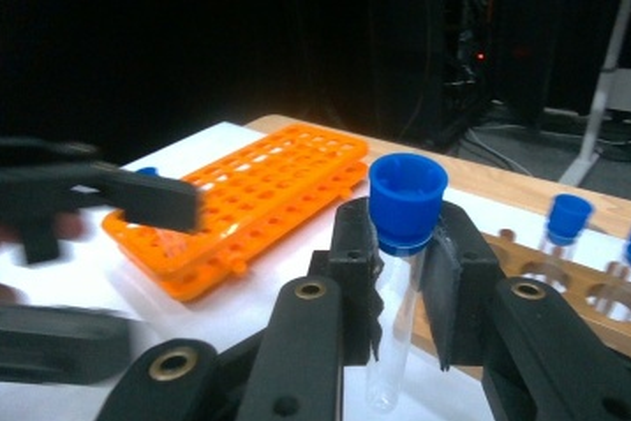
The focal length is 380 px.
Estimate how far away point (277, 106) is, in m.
1.653
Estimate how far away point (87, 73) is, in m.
0.954
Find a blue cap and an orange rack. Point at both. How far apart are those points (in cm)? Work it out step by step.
Blue cap: pixel (408, 177), depth: about 8.2 cm
Orange rack: pixel (270, 184), depth: about 36.1 cm
Gap in the image plane: about 9.5 cm
Depth gap = 36.1 - 8.2 = 27.9 cm
Total distance = sqrt(gap in the image plane^2 + depth gap^2) = sqrt(9.5^2 + 27.9^2) = 29.5 cm
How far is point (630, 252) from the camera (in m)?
0.156
